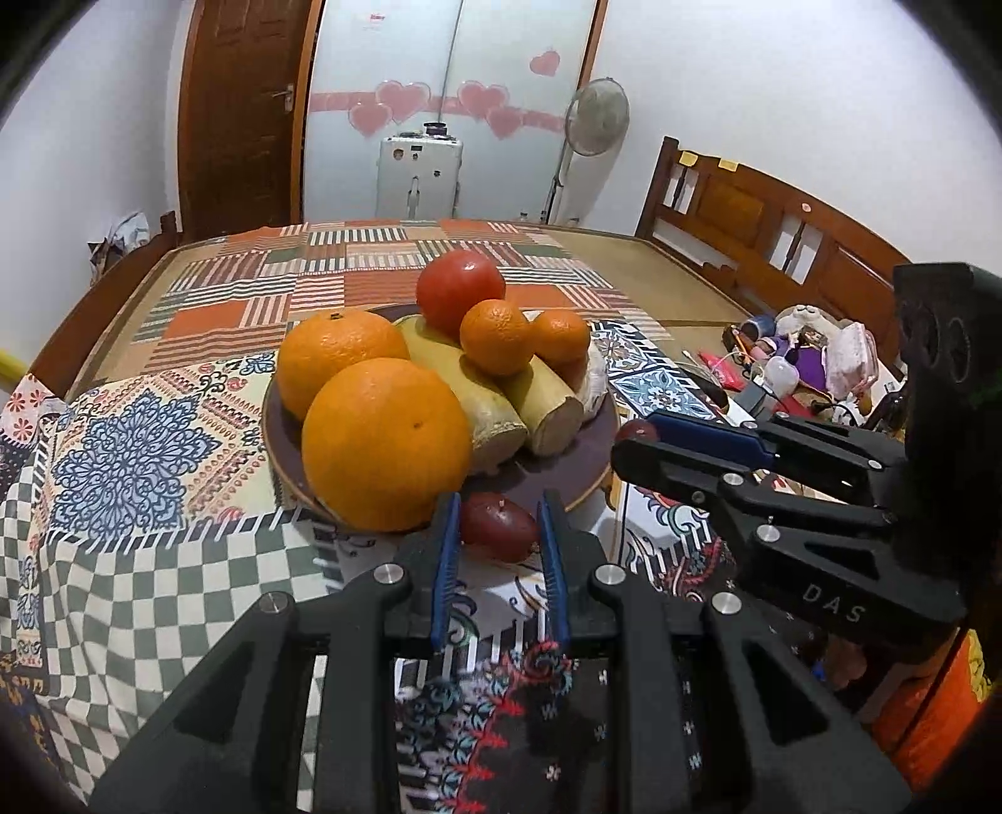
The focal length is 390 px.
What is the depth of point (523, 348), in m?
0.179
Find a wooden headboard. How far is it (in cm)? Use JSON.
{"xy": [736, 210], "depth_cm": 110.9}
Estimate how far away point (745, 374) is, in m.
0.766
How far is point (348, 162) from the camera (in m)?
1.576
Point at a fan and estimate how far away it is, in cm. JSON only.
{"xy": [596, 119], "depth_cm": 137.1}
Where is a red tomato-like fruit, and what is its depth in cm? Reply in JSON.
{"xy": [461, 278], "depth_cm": 19.1}
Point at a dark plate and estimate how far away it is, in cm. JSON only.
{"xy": [575, 473], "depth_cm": 18.0}
